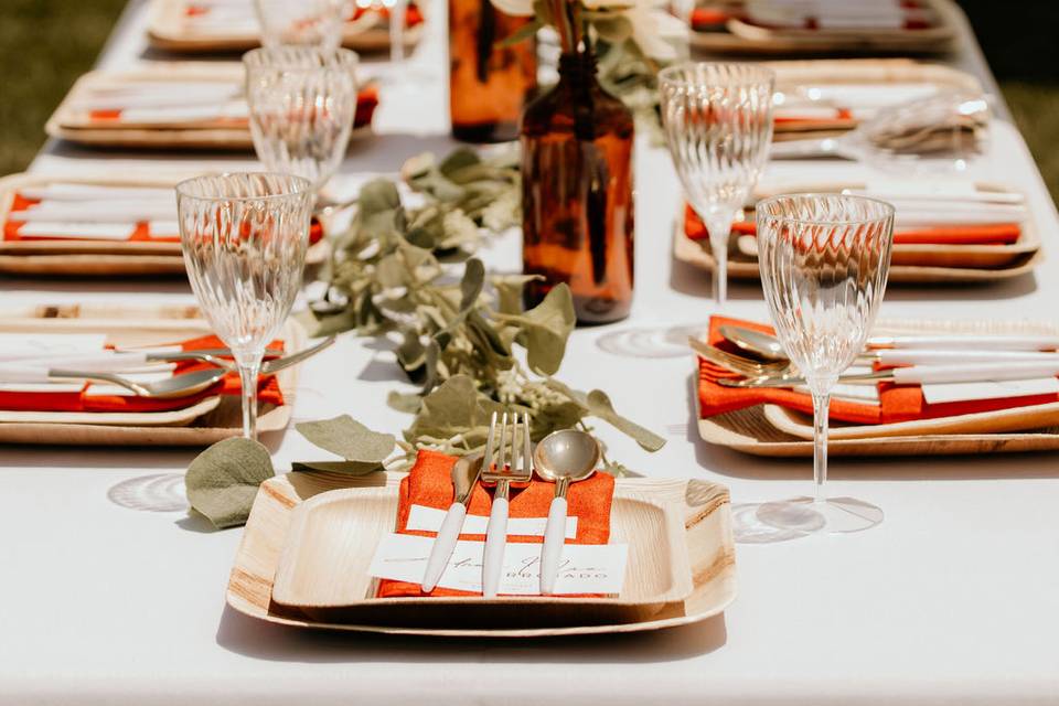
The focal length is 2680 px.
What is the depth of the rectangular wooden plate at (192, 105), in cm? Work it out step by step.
Edge pixels: (58, 105), (379, 105)
Real span parallel to the image plane ≈ 27.0 cm
Span in the image = 379 − 58 = 321 px
Depth = focal length × real span ÷ span in the image = 2680 × 27.0 ÷ 321 = 225.4 cm
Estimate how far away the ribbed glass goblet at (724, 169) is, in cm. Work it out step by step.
Edge pixels: (721, 62), (721, 307)
Real span parallel to the image plane ≈ 16.6 cm
Span in the image = 307 − 62 = 245 px
Depth = focal length × real span ÷ span in the image = 2680 × 16.6 ÷ 245 = 181.6 cm
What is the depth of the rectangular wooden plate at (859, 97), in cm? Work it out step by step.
Edge pixels: (774, 100), (983, 92)
Real span parallel to the image plane ≈ 19.0 cm
Span in the image = √((983 − 774)² + (100 − 92)²) = 209 px
Depth = focal length × real span ÷ span in the image = 2680 × 19.0 ÷ 209 = 243.6 cm
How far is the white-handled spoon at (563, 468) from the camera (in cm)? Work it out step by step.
Edge pixels: (594, 438), (540, 592)
Real span parallel to the image plane ≈ 9.5 cm
Span in the image = √((594 − 540)² + (592 − 438)²) = 163 px
Depth = focal length × real span ÷ span in the image = 2680 × 9.5 ÷ 163 = 156.2 cm
